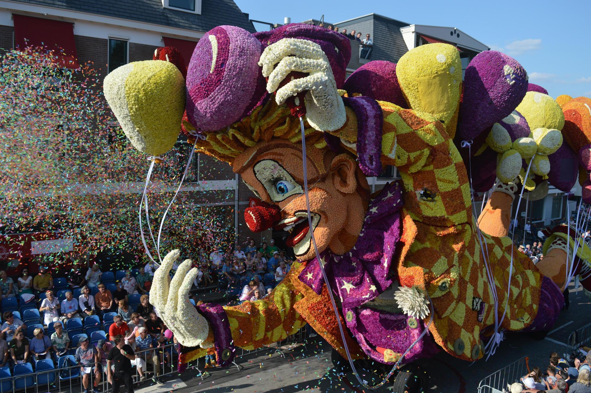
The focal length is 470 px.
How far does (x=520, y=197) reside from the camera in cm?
745

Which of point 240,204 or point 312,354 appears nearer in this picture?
point 312,354

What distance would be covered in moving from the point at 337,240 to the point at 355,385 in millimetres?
2619

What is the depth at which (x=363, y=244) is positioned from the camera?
5273mm

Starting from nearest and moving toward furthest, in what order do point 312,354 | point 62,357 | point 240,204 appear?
point 62,357, point 312,354, point 240,204

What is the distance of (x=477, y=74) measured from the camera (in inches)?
218

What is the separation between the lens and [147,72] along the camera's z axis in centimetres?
419

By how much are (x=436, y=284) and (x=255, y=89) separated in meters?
2.94

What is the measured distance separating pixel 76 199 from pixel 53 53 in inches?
140

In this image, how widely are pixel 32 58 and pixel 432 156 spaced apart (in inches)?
325

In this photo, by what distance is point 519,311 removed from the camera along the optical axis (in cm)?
696

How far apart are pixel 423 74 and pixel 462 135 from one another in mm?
1122

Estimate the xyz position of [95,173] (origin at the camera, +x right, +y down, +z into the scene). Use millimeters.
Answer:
(-3939, -444, 9289)

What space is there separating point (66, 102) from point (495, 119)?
25.8 ft

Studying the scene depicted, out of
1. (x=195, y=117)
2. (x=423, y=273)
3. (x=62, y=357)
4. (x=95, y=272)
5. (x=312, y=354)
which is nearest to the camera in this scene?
(x=195, y=117)

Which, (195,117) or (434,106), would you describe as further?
(434,106)

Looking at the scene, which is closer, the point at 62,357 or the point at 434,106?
the point at 434,106

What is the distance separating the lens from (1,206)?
8.24 metres

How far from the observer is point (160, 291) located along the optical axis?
469 cm

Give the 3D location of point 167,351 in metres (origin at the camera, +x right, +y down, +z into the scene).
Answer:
(-1.99, 2.40, 7.34)

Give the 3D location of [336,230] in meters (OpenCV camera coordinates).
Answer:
(0.45, 0.36, 5.12)

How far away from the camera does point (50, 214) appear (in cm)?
872

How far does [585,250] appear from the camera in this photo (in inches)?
347
